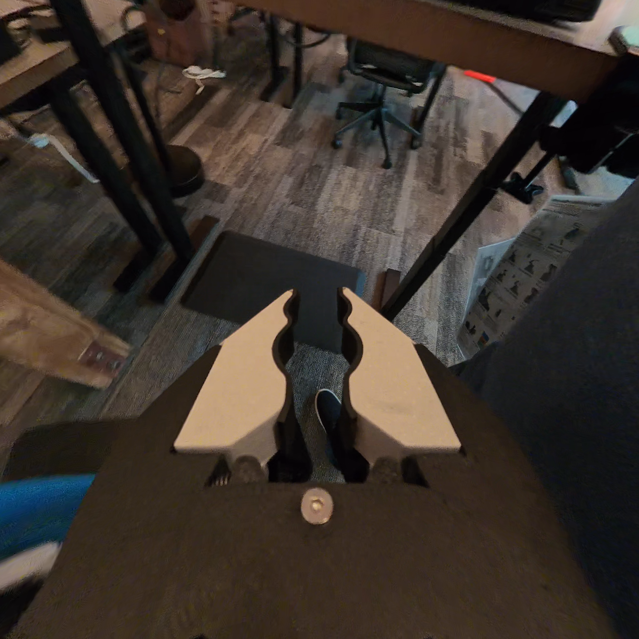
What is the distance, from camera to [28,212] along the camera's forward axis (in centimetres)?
134.6

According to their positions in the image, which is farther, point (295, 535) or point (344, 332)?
point (344, 332)

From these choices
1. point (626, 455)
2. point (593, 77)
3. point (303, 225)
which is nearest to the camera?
point (626, 455)

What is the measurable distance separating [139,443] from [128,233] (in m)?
1.67

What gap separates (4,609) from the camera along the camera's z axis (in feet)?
0.84

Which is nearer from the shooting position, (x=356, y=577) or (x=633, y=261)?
(x=356, y=577)

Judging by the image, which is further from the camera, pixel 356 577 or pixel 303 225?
pixel 303 225

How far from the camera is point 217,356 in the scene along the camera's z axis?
0.292ft

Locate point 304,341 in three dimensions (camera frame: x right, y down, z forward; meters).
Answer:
(-0.068, 0.102, 1.222)

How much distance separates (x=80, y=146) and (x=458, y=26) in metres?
1.14

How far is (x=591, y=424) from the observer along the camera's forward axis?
145 mm

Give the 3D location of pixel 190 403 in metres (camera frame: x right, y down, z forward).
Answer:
(-0.035, 0.023, 0.073)

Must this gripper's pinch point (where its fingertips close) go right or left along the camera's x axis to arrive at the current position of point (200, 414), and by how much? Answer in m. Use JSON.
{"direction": "left", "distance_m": 0.031}

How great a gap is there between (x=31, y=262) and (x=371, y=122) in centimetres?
233.3

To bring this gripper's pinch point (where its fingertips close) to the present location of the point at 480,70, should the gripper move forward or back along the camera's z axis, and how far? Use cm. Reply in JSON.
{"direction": "forward", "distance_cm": 9.1}

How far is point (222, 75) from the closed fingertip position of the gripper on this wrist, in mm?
2896

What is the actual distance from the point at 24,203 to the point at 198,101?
132.9 cm

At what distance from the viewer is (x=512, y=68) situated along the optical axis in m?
0.24

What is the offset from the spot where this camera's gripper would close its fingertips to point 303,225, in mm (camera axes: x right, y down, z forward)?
(-91, -525, 1388)

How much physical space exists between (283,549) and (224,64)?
3.20 m

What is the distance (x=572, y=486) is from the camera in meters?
0.15

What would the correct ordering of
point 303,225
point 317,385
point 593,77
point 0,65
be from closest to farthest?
point 593,77 < point 0,65 < point 317,385 < point 303,225

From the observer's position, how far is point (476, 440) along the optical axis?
0.210ft

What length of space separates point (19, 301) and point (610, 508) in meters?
1.04

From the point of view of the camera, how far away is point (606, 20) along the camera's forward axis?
26.3 centimetres

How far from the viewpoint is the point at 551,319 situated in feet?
0.62

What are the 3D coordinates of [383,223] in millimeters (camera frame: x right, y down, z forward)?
(389, -585, 1628)
